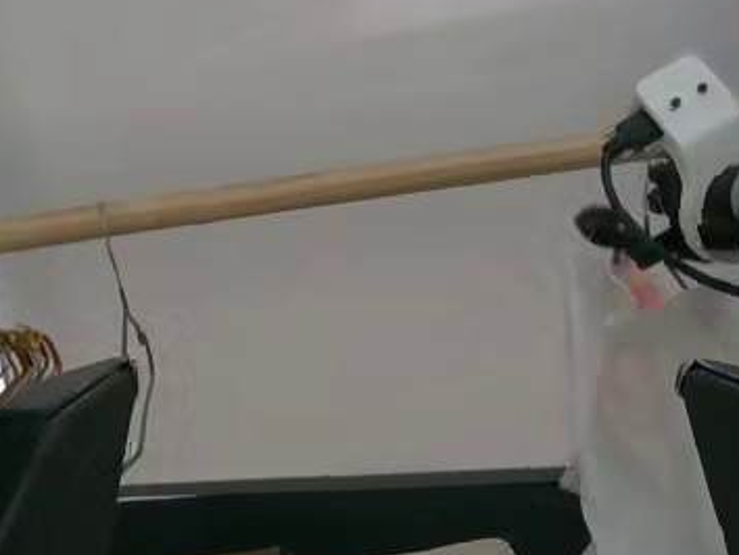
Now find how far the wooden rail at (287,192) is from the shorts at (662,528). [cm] About 38.9 centimetres.
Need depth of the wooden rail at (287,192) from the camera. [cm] Approximately 68.6 centimetres.
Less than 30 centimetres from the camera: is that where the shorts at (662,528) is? No.
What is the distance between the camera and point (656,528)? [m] 0.587 metres.
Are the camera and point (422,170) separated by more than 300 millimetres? Yes.
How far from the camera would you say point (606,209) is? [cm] 57.1 centimetres from the camera.
